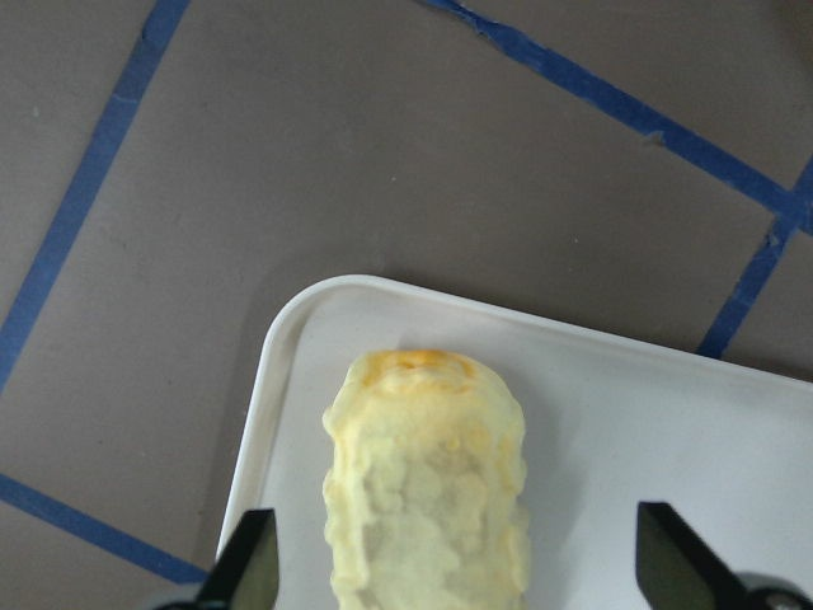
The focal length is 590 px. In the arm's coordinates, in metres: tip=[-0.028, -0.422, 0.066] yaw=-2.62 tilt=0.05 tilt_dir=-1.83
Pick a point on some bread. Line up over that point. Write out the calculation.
Bread: at (427, 528)
Spot straight below the gripper: (444, 483)
Gap right in the picture ~ -0.006 m
Gap up in the picture ~ -0.014 m
Picture right, in the arm's axes = (cos(yaw), sin(yaw)) = (cos(-2.62), sin(-2.62)) = (-0.867, -0.498)
Picture up, in the arm's axes = (-sin(yaw), cos(yaw)) = (0.498, -0.867)
Move = gap right * picture right + gap up * picture up = -0.006 * (-0.867, -0.498) + (-0.014) * (0.498, -0.867) = (-0.002, 0.015) m
New position = tip + move = (-0.028, -0.422) + (-0.002, 0.015) = (-0.030, -0.407) m
Length of the move = sqrt((-0.002)**2 + 0.015**2) = 0.015 m
Lined up before the move (within 0.02 m)? 0.015 < 0.02, so yes
